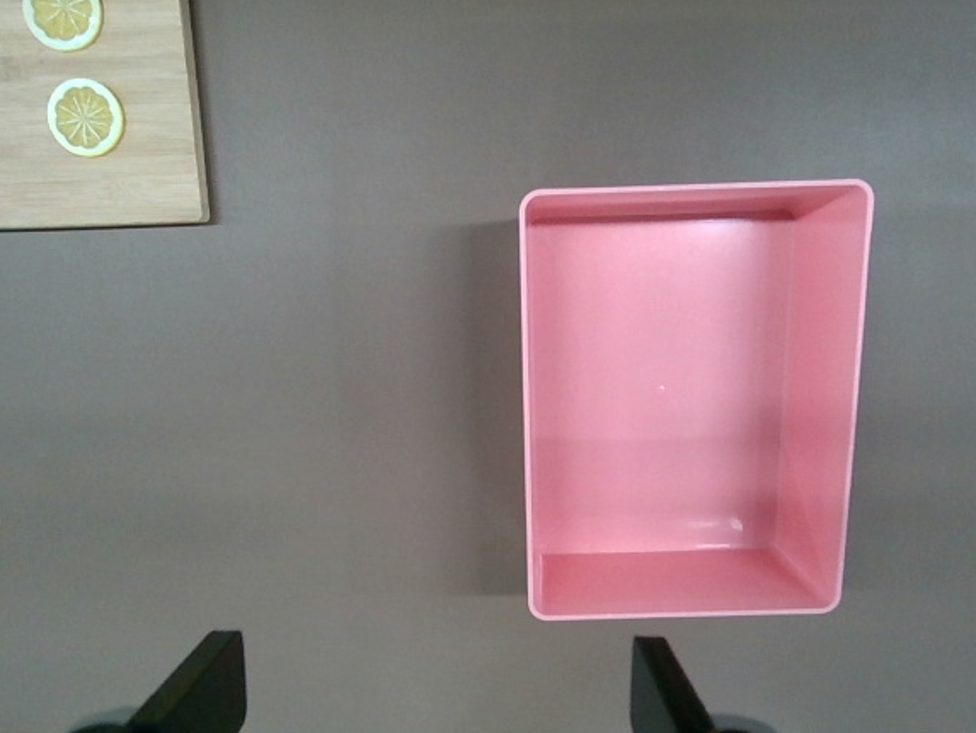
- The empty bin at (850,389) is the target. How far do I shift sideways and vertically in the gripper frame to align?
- 28 cm right, then 4 cm up
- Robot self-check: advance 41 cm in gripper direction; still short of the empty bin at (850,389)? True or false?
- False
